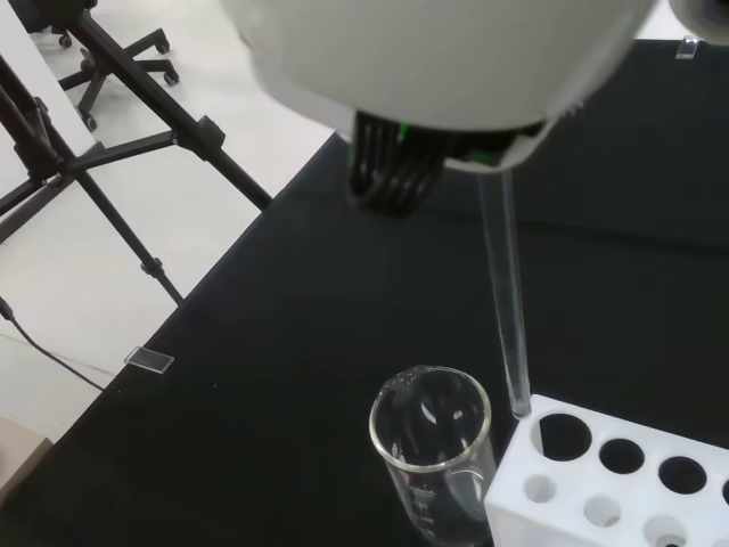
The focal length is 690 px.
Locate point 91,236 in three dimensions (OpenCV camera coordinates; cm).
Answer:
(-85.6, -11.8, 217.4)

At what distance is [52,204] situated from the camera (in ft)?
7.79

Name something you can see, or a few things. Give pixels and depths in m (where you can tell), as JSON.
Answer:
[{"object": "empty glass beaker", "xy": [435, 451]}, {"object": "clear glass rod", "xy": [506, 295]}, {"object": "white test tube rack", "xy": [614, 484], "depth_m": 0.342}]

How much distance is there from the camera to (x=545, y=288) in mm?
565

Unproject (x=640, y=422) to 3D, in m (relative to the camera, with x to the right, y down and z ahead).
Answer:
(0.179, 0.097, 0.460)

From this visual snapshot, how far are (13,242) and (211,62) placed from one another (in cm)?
118.2

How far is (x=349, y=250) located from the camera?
660 mm

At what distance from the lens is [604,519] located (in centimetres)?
33.9

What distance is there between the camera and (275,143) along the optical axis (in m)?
2.38

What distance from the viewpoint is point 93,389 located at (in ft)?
5.53

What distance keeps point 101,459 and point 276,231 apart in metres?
0.27

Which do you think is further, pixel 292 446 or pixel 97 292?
pixel 97 292

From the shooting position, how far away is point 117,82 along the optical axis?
3.08 metres

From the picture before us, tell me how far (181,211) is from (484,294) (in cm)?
170.2

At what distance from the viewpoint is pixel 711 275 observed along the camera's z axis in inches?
21.14

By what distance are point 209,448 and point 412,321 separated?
0.616ft

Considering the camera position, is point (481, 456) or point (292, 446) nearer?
point (481, 456)

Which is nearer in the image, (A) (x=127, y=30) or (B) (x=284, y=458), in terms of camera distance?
(B) (x=284, y=458)
